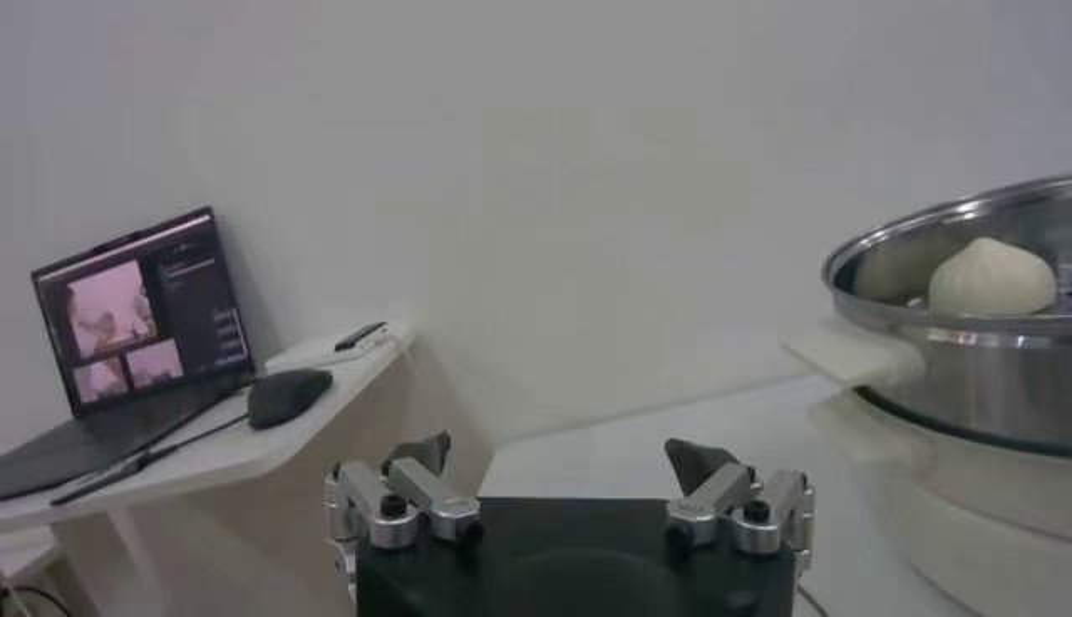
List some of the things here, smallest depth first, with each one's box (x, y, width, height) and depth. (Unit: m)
- silver steamer pot: [787, 176, 285, 280]; 0.274 m
- white steamed bun: [928, 238, 129, 79]; 0.403 m
- black computer mouse: [248, 369, 85, 60]; 0.543 m
- white power strip: [265, 324, 127, 50]; 0.729 m
- black laptop: [0, 208, 255, 292]; 0.821 m

